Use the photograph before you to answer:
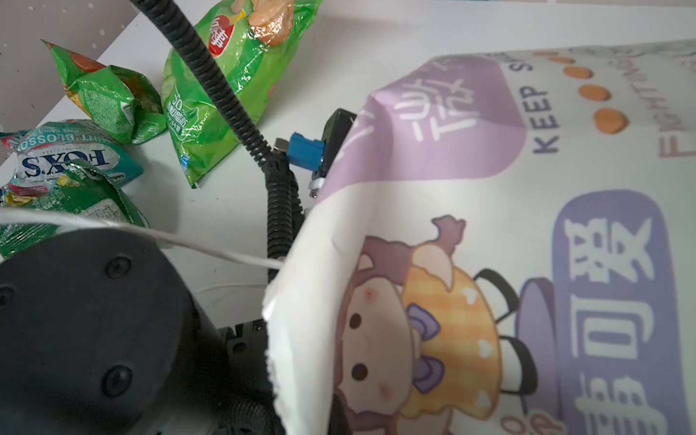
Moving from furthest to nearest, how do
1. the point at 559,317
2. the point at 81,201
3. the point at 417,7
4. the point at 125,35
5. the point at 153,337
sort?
1. the point at 125,35
2. the point at 417,7
3. the point at 81,201
4. the point at 559,317
5. the point at 153,337

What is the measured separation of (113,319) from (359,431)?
72 millimetres

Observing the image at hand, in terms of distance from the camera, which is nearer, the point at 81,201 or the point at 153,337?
the point at 153,337

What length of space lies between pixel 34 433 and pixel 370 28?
0.448 meters

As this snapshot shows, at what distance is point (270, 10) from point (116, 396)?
31.1 centimetres

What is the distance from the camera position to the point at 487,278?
0.324 feet

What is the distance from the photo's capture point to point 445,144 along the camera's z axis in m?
0.102

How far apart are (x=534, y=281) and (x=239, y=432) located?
0.380ft

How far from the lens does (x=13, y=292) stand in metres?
0.072

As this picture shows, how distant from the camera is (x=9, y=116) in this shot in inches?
19.61

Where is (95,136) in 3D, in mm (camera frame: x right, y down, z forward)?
(-297, -89, 360)

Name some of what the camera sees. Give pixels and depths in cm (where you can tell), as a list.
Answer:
- paper bag (563, 266): 9.3 cm
- thin white cord handle (76, 220)

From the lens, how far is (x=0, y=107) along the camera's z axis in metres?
0.485

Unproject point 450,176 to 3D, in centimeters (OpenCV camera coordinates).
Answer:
(3.1, -1.1, 10.2)

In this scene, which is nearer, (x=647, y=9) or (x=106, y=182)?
(x=106, y=182)

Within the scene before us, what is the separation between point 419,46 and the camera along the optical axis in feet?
1.246

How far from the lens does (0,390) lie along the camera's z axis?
2.40 inches

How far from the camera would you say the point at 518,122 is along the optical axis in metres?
0.101
